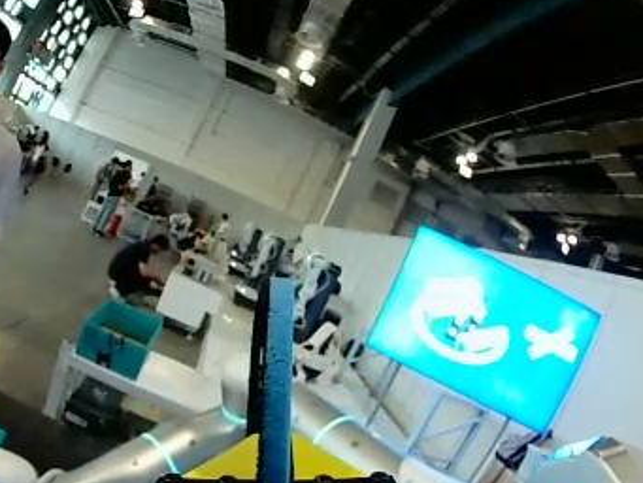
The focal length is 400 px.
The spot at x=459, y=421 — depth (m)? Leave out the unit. 3.053
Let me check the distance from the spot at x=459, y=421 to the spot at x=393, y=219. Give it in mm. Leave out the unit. 5676
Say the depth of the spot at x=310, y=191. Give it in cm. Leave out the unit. 837.3
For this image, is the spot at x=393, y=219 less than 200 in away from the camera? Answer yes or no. no
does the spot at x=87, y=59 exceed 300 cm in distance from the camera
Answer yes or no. yes
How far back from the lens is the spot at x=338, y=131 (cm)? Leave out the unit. 841.9
